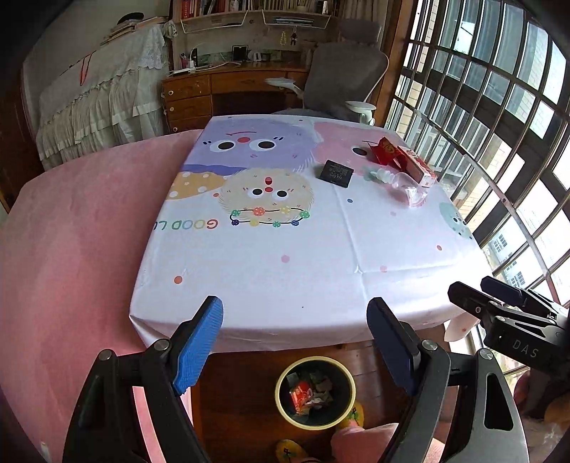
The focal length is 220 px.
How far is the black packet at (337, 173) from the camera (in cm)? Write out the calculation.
Real size ≈ 6.2 cm
Edges: (322, 168), (350, 179)
Size in pixels = sqrt((350 - 322)^2 + (179 - 168)^2) = 30 px
Distance = focal length * real size / size in pixels = 220 * 6.2 / 30 = 45.5 cm
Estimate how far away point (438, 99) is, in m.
0.66
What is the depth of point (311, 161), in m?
0.48
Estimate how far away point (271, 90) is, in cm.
119.4
